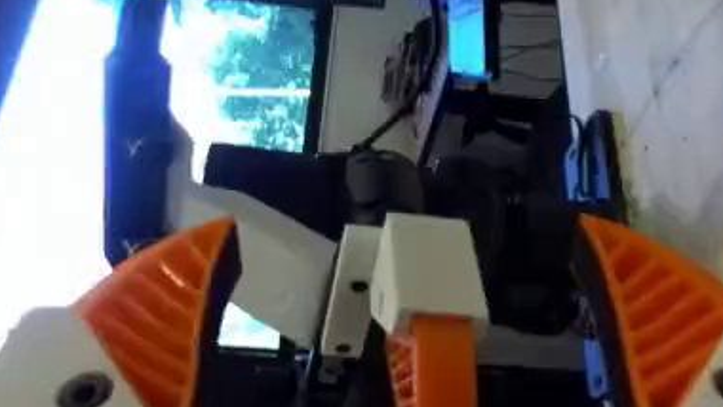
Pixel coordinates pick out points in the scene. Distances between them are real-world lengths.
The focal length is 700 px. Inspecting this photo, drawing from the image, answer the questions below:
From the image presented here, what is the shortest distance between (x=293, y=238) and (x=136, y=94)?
9.7 cm

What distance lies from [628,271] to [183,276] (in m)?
0.092

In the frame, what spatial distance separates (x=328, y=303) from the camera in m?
0.323

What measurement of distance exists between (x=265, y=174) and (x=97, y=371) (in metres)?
0.262

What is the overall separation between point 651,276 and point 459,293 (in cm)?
10.4

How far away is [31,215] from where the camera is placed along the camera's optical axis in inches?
102.22

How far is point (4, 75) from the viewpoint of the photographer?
2.789 meters

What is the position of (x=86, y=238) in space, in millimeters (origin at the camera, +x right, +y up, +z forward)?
(-1004, -129, 2601)

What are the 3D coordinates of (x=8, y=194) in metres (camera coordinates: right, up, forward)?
(-1.291, 0.032, 2.614)

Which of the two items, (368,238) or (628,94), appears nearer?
(368,238)

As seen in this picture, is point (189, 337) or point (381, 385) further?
point (381, 385)

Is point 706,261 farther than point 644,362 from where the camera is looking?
Yes

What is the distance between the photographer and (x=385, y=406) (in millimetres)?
344

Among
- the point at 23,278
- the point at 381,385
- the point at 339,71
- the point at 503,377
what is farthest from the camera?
the point at 339,71

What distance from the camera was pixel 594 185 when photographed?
0.494m

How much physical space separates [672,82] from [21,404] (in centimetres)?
39.8

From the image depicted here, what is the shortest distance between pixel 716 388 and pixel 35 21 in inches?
128.13

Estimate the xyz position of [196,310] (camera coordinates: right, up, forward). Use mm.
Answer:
(-31, -21, 135)

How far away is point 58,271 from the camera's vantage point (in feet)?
8.298

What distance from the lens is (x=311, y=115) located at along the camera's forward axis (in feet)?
9.604

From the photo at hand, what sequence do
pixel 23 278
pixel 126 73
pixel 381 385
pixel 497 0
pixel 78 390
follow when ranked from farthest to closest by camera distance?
pixel 23 278
pixel 497 0
pixel 381 385
pixel 126 73
pixel 78 390

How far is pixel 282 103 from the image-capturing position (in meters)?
2.992

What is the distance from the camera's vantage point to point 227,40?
10.195 ft
